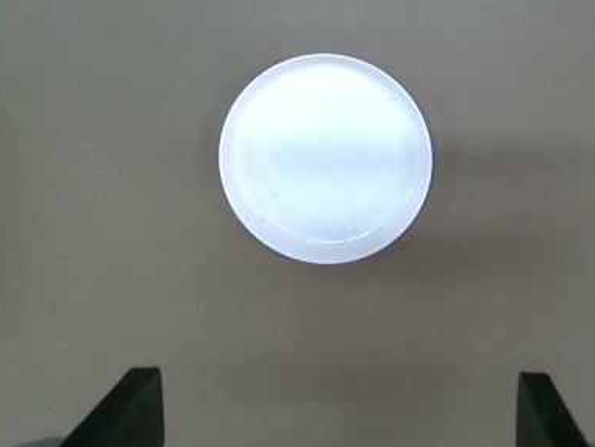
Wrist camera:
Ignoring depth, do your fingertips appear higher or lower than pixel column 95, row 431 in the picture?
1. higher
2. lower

1. higher

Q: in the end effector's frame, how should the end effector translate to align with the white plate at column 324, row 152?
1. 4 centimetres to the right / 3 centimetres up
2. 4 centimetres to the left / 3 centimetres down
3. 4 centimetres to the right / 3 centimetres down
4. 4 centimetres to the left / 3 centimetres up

4. 4 centimetres to the left / 3 centimetres up

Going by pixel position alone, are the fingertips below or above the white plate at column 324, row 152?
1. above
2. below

2. below

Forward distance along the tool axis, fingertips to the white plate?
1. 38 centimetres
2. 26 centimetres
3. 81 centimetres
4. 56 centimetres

1. 38 centimetres

